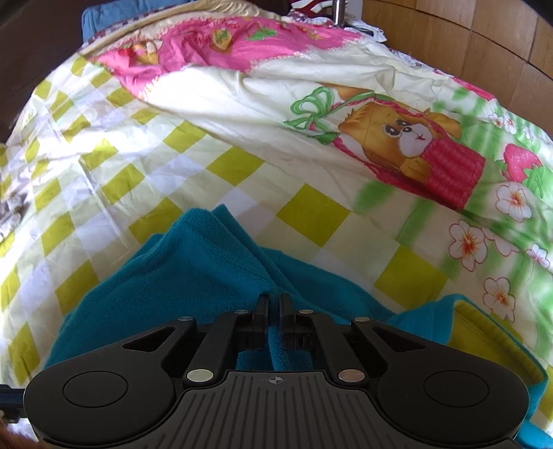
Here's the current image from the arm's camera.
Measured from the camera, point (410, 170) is 10.5 in away.
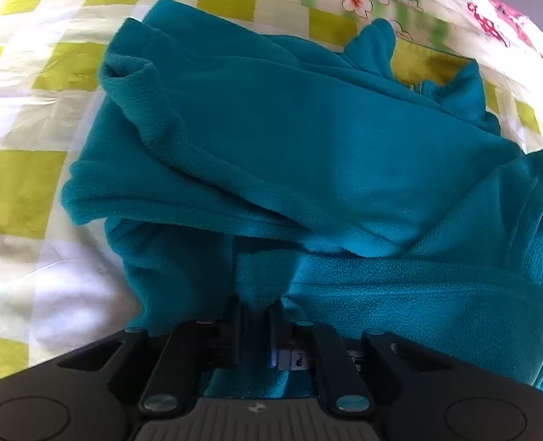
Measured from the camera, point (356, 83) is 9.0 in away.
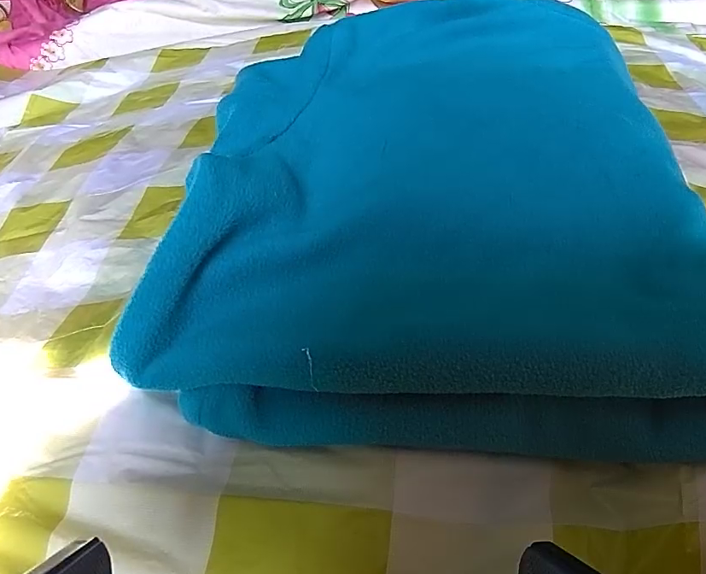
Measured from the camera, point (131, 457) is 8.1 in away.
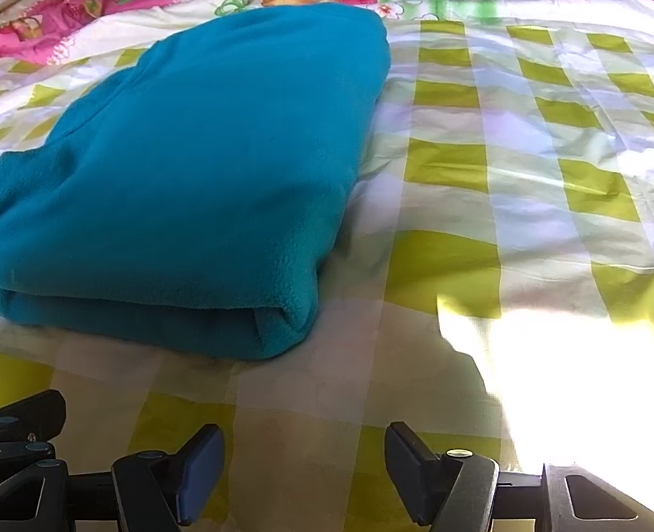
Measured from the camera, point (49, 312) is 8.4 in away.
